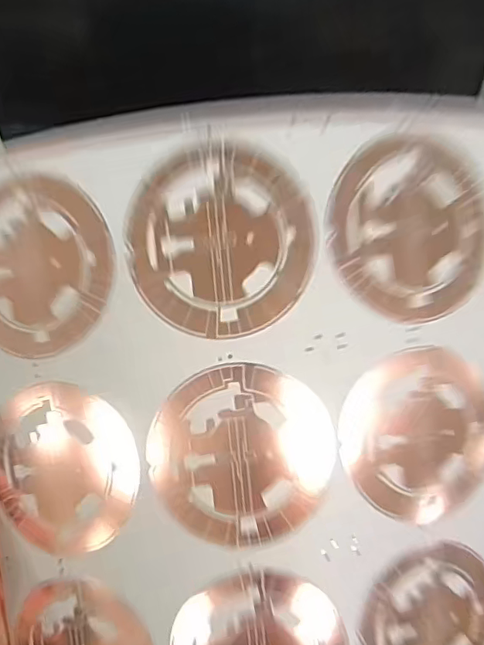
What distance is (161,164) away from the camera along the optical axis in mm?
288

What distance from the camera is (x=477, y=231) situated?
0.309m

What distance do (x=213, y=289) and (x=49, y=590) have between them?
186mm

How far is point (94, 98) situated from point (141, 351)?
2.925 ft

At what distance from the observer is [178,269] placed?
11.26 inches

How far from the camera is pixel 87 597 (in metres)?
0.277

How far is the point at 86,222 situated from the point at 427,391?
19.4 centimetres

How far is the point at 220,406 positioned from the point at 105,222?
0.347ft

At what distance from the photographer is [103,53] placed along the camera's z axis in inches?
41.24

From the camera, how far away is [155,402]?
0.281m

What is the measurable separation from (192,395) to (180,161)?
0.366ft

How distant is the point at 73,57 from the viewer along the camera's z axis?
3.375 feet

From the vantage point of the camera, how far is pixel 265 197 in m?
0.285

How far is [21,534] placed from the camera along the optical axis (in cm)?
29.3

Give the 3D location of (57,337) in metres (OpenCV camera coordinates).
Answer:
(-0.096, 0.013, 0.296)

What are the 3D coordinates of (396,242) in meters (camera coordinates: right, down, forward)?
(0.078, -0.035, 0.299)

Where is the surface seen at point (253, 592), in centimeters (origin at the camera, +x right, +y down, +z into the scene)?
(0.6, 14.4, 27.0)

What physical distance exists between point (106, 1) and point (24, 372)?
896 mm
